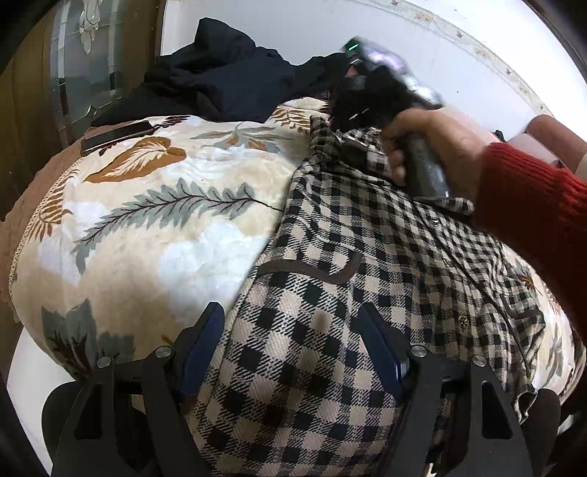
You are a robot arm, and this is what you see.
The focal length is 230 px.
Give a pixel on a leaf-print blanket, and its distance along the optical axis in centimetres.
(147, 220), 19.7 cm
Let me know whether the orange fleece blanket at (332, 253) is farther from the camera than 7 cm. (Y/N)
No orange fleece blanket in view, so I can't say.
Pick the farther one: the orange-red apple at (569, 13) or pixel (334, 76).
I don't see any orange-red apple in this image.
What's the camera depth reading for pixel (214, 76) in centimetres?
35.9 cm
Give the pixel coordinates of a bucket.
This image doesn't seem to have a bucket in it.
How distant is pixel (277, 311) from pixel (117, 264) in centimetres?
15.2 cm
